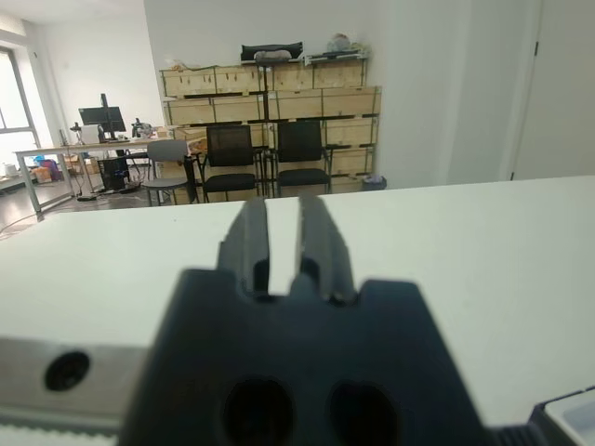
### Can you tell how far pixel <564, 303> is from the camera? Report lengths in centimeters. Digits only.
26.8

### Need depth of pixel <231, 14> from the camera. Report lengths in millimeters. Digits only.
2638

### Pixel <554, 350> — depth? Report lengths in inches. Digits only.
8.5

